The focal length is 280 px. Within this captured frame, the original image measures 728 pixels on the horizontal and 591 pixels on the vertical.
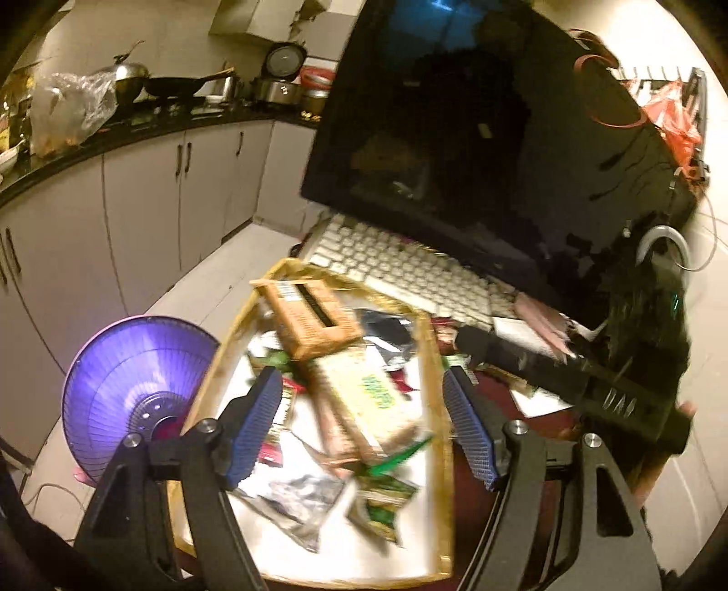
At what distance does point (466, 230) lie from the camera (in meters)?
0.417

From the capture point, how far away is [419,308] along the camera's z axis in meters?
0.359

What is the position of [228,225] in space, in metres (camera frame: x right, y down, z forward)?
(-0.746, -0.415, 1.404)

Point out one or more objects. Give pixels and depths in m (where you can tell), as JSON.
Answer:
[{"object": "wok", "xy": [181, 85]}, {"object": "round heater", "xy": [136, 395], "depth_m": 0.347}, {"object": "lidded pot", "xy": [129, 77]}, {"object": "tiled floor", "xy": [218, 282], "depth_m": 1.241}, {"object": "dark worktop", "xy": [136, 124]}, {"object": "monitor", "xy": [478, 150], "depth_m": 0.328}]

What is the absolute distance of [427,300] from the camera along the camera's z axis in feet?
1.218

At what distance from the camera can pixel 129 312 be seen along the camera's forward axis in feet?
2.690

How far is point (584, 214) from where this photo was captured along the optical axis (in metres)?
0.342

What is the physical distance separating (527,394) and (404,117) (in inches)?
16.58

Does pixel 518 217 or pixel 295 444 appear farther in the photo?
pixel 518 217

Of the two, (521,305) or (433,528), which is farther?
(521,305)

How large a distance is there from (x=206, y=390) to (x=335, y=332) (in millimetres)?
114

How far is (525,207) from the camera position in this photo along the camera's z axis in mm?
367

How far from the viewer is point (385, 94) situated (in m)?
0.297

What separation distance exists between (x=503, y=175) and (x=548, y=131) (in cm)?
10.4

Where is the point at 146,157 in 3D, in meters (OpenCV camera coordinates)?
(-0.696, -0.459, 0.616)

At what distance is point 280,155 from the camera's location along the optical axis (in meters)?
1.432

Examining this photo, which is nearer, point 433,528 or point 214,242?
point 433,528

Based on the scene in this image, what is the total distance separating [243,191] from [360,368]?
1504 mm
